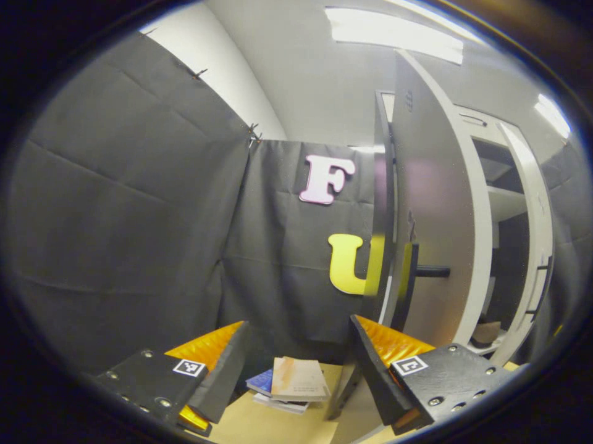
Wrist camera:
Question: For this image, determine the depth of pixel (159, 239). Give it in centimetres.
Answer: Around 61.5 centimetres.

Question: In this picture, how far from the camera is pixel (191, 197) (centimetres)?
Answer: Around 77.0 centimetres.

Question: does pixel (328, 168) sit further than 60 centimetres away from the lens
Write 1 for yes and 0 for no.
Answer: 1

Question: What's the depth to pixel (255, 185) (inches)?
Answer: Around 43.0 inches.

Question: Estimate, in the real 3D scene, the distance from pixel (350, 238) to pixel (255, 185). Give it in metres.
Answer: Around 0.618 metres.

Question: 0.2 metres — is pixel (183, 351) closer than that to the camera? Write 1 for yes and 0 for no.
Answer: 1

